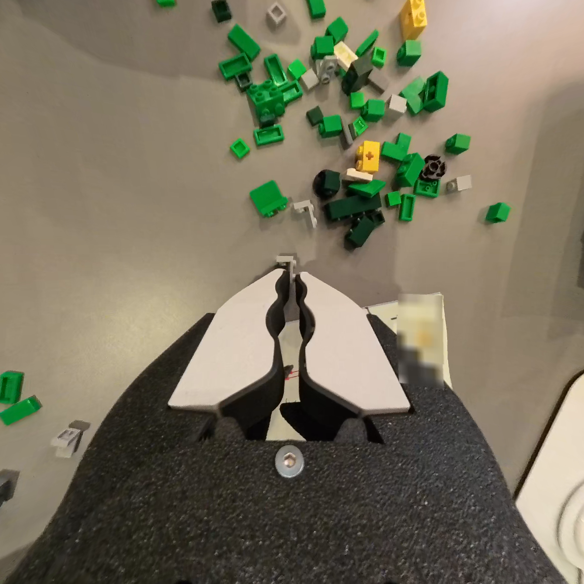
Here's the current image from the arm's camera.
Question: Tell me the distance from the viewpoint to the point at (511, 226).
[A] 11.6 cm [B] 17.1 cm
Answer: [B] 17.1 cm

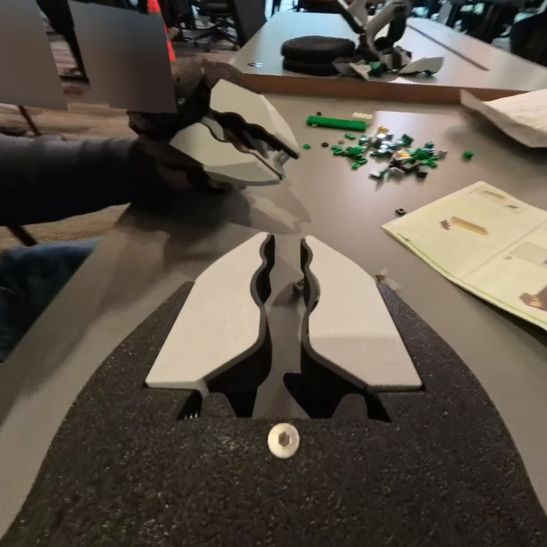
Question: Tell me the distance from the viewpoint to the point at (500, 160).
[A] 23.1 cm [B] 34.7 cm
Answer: [B] 34.7 cm

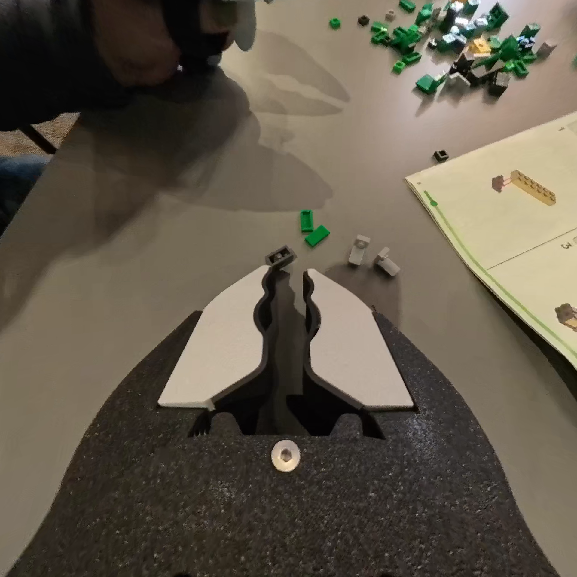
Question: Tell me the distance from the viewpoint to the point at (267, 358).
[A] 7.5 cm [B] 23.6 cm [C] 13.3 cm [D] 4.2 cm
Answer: [A] 7.5 cm

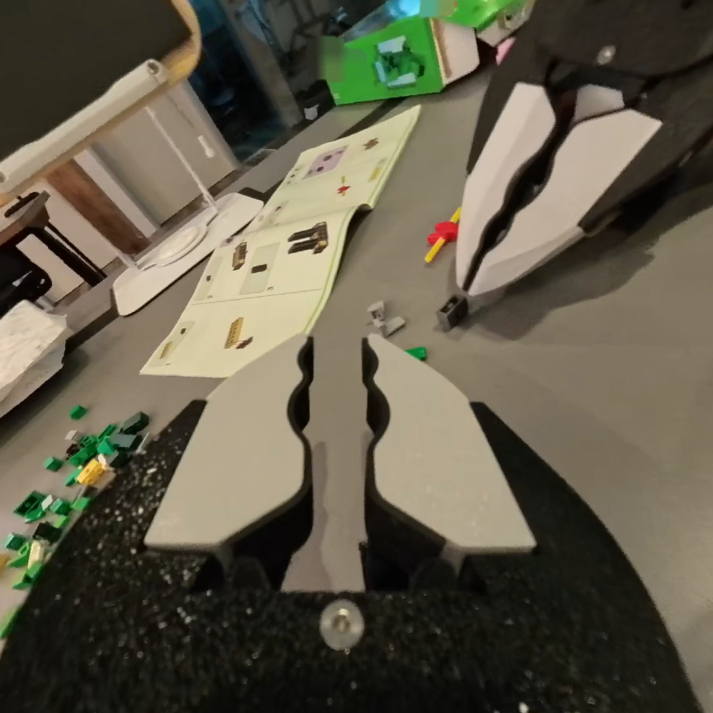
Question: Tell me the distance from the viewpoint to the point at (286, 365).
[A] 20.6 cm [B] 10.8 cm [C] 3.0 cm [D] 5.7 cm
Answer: [B] 10.8 cm

